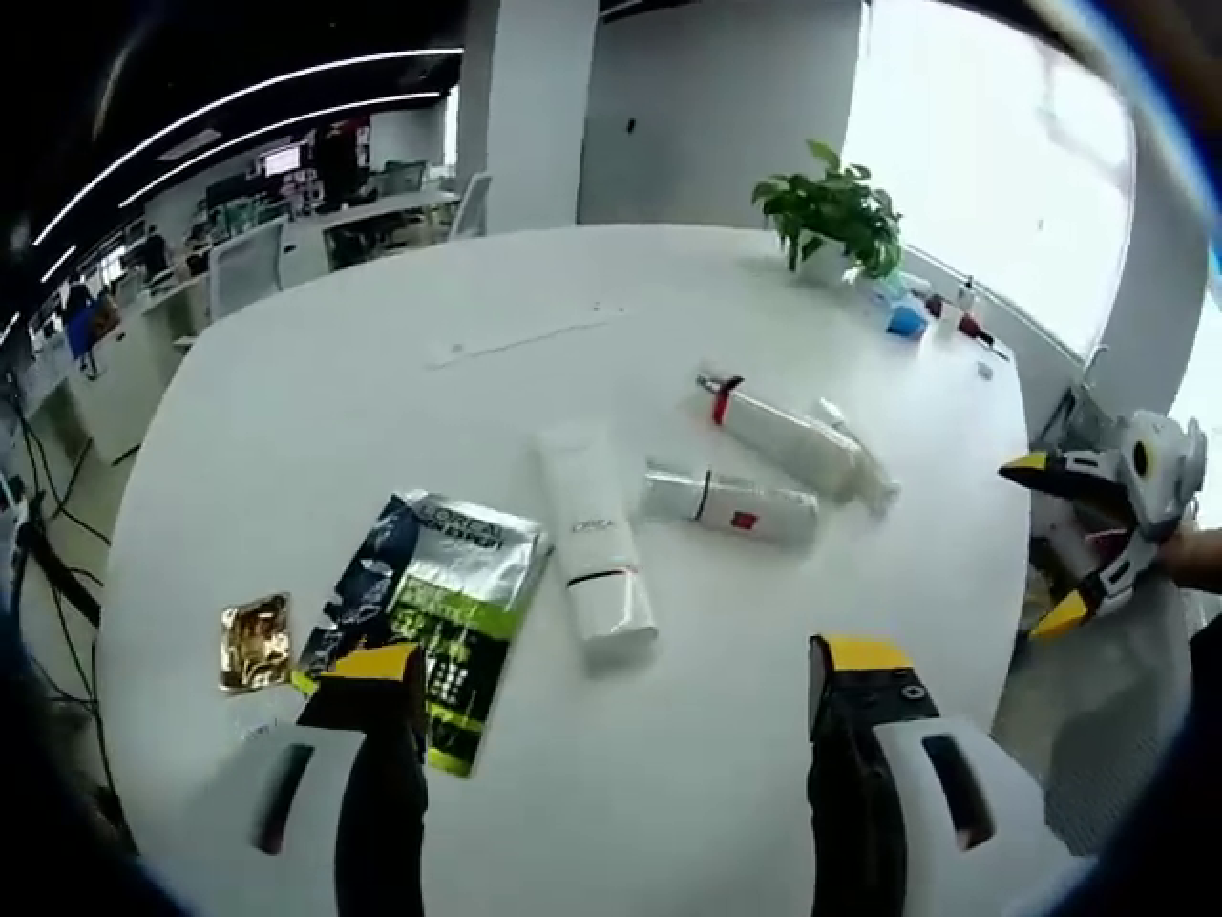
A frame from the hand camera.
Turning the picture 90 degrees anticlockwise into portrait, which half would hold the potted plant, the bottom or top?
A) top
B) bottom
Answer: A
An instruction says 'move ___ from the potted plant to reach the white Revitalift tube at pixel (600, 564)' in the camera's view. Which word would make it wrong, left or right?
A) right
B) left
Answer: A
